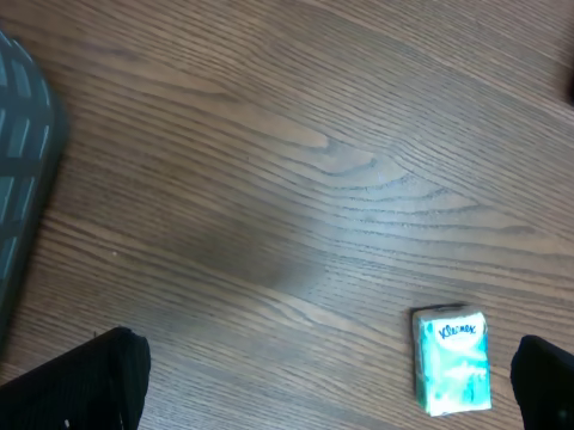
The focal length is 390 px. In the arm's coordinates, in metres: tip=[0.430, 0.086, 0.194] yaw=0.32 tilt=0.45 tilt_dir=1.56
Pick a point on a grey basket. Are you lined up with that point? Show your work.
Grey basket: at (5, 126)
Where the gripper would land: (285, 252)
Gap right in the image ~ -0.139 m
Gap up in the image ~ 0.072 m
Image right, in the arm's axes = (cos(yaw), sin(yaw)) = (cos(0.32), sin(0.32)) = (0.949, 0.315)
Image up, in the arm's axes = (-sin(yaw), cos(yaw)) = (-0.315, 0.949)
Move = gap right * image right + gap up * image up = -0.139 * (0.949, 0.315) + 0.072 * (-0.315, 0.949) = (-0.155, 0.025) m
Target = tip + move = (0.430, 0.086) + (-0.155, 0.025) = (0.275, 0.111) m
Distance to move = sqrt((-0.155)**2 + 0.025**2) = 0.157 m
Lined up (within 0.02 m)? 0.157 >= 0.02, so no
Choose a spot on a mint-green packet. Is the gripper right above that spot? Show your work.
Mint-green packet: at (449, 327)
Where the gripper would land: (285, 252)
Gap right in the image ~ 0.118 m
Gap up in the image ~ -0.053 m
Image right, in the arm's axes = (cos(yaw), sin(yaw)) = (cos(0.32), sin(0.32)) = (0.949, 0.315)
Image up, in the arm's axes = (-sin(yaw), cos(yaw)) = (-0.315, 0.949)
Move = gap right * image right + gap up * image up = 0.118 * (0.949, 0.315) + (-0.053) * (-0.315, 0.949) = (0.129, -0.013) m
Target = tip + move = (0.430, 0.086) + (0.129, -0.013) = (0.559, 0.073) m
Distance to move = sqrt(0.129**2 + (-0.013)**2) = 0.130 m
Lined up (within 0.02 m)? 0.130 >= 0.02, so no
